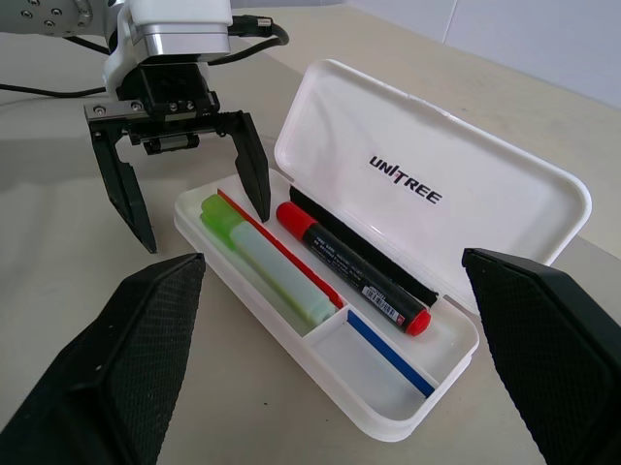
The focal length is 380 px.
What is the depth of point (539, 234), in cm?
18.4
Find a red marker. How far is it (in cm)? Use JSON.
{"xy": [398, 305], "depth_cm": 21.1}
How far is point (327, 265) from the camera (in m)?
0.244
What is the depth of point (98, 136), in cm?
22.0
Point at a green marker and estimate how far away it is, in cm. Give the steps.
Pixel: (240, 236)
Endpoints: (256, 270), (276, 249)
Size in pixels = √((276 − 256)² + (270 − 249)²) = 29 px
Actual size ≈ 1.8 cm
Depth = focal length × actual size / size in pixels = 380 × 1.8 / 29 = 23.6 cm
